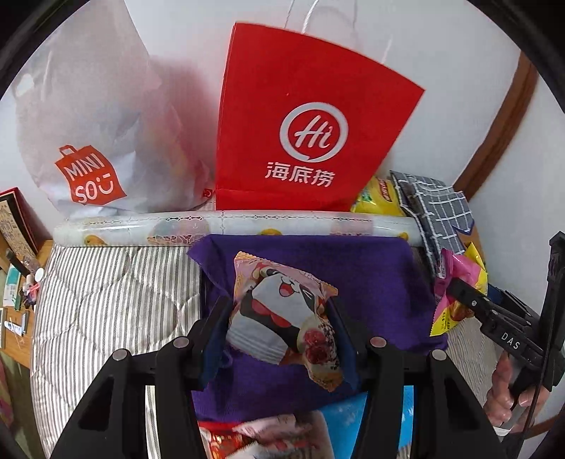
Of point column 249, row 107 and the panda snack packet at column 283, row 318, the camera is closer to the panda snack packet at column 283, row 318.
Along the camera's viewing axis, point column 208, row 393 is 15.1 cm out.
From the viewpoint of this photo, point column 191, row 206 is 30.3 cm away.
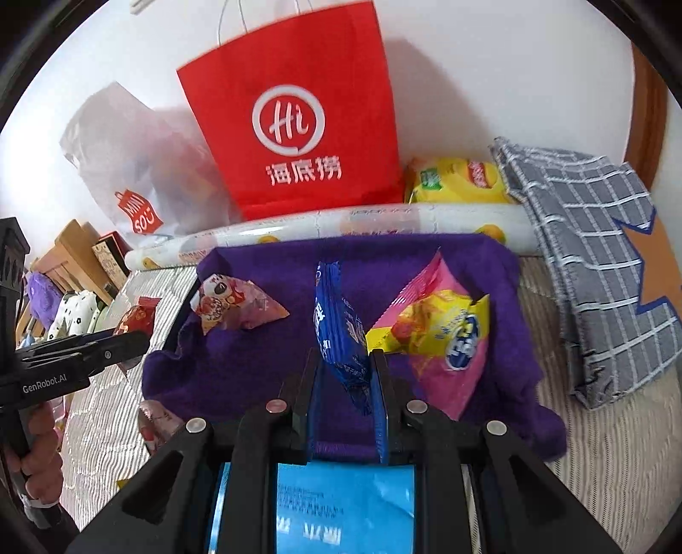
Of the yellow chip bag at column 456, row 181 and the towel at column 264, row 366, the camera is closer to the towel.
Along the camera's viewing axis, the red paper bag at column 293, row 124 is 23.6 cm out.
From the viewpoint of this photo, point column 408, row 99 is 28.7 cm away.
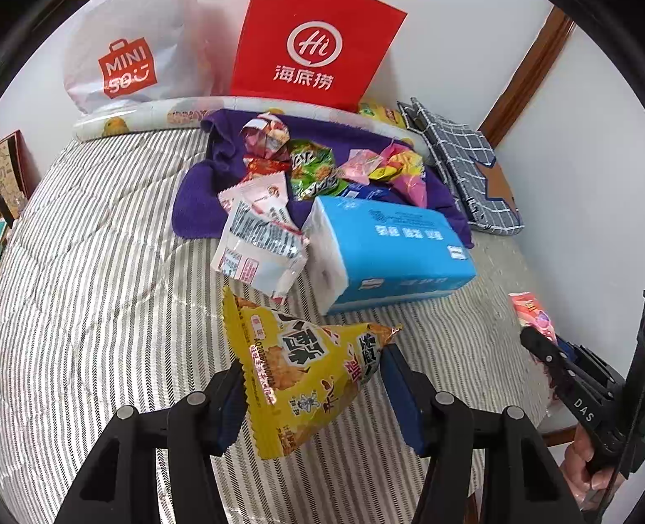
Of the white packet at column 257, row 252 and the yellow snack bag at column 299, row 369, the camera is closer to the yellow snack bag.
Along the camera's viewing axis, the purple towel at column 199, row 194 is 19.4 cm out.
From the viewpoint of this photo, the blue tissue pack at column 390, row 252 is 19.0 cm away.
